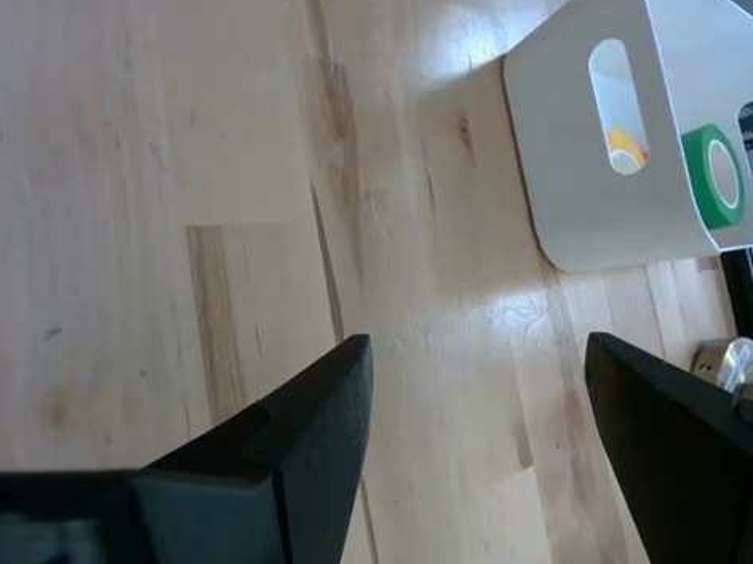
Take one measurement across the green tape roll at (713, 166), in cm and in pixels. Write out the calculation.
Real span ≈ 6.0 cm
Opposite edges: (703, 126), (728, 225)
Span in the image = √((728 − 703)² + (225 − 126)²) = 102 px
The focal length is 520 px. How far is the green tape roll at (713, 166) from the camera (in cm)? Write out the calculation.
Depth = focal length × real span ÷ span in the image = 520 × 6.0 ÷ 102 = 30.6 cm
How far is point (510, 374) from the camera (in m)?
0.23
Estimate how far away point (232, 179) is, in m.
0.17
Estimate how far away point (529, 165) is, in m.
0.26
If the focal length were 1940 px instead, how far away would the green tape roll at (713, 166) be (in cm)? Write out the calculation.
Depth = focal length × real span ÷ span in the image = 1940 × 6.0 ÷ 102 = 114.1 cm
